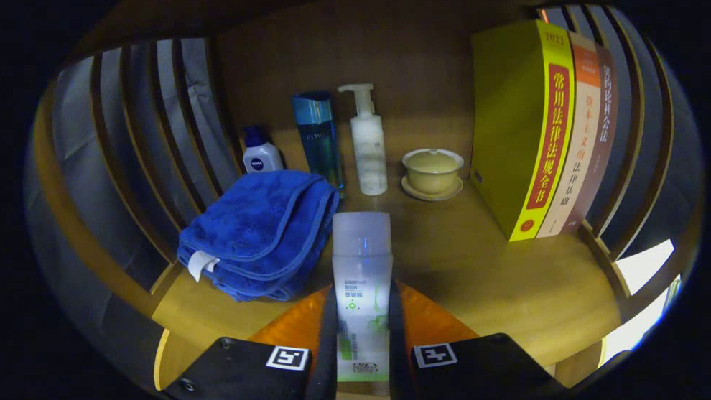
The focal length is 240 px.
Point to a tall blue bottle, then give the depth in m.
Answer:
(318,138), 0.297 m

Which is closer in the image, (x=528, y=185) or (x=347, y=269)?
(x=347, y=269)

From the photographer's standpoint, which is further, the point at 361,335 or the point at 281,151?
the point at 281,151

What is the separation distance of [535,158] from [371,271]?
0.181 m

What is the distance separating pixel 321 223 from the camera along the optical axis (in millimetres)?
244

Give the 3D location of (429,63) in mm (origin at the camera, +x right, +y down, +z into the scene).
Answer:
(100, -216, 262)

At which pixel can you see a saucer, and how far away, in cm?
[432,197], 31.2 cm

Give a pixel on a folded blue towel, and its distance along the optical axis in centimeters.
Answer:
(261, 231), 21.1 centimeters

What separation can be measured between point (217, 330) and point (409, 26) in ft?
1.561

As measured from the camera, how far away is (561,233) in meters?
0.214

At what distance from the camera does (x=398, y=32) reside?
239 millimetres

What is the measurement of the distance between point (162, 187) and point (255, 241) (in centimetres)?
17.3

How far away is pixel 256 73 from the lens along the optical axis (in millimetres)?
298

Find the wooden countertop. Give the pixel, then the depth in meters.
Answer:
[472, 264], 0.216 meters

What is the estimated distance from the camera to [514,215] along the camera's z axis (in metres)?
0.215

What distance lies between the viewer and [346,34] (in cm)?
25.0

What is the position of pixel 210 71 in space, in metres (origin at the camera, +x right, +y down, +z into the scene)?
(-0.242, -0.239, 0.276)

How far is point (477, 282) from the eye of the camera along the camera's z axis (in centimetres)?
19.5

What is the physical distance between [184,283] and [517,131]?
0.433 metres

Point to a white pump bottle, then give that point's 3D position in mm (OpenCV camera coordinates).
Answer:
(368, 143), at (17, -88, 310)

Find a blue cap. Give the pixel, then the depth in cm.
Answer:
[256,135], 33.4 cm

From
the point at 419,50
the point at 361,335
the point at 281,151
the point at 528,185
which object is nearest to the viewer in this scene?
the point at 361,335

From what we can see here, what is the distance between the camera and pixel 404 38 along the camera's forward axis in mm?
244
